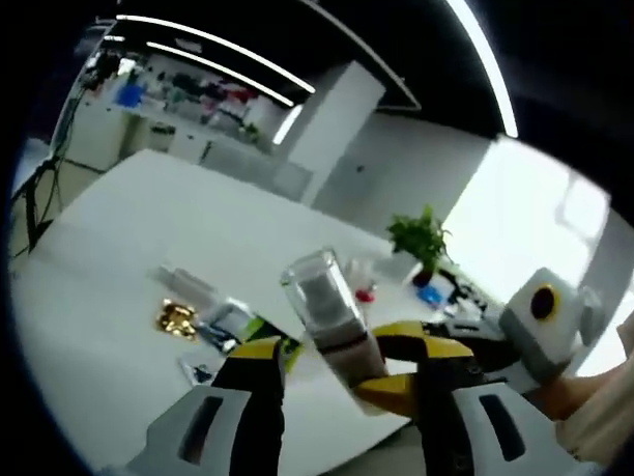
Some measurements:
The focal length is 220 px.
Can you tell how far the spot at pixel column 206, row 230 is from the camera, in m? Leave out the unit.

0.52

Quick one: depth of the spot at pixel column 468, row 223, in m? Leave out the unit.

2.01

is the spot at pixel column 207, row 91 further away than 2 m from cam
(Y/N)

Y

Is the spot at pixel column 266, row 276 or the spot at pixel column 258, row 313 the nearer one?

spot at pixel column 258, row 313

How far away does the spot at pixel column 344, row 135 sit from the point where this was shot, in m? Leave out the unit.

2.75

I want to know how far the spot at pixel column 392, row 151 is from the camera. [m] Leave out the unit.

2.93

